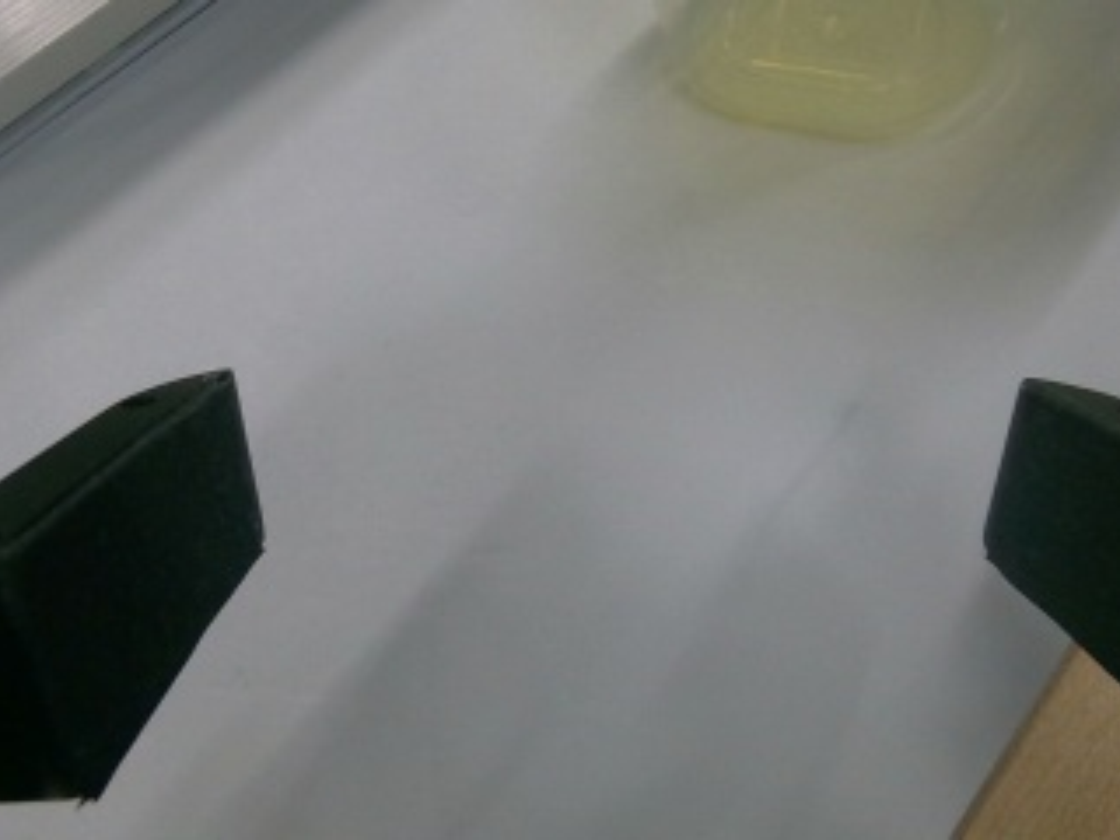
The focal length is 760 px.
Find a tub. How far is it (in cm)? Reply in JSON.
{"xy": [834, 61], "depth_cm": 16.7}
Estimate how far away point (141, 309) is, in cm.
16.1
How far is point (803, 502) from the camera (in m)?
0.122
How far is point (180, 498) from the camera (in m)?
0.072
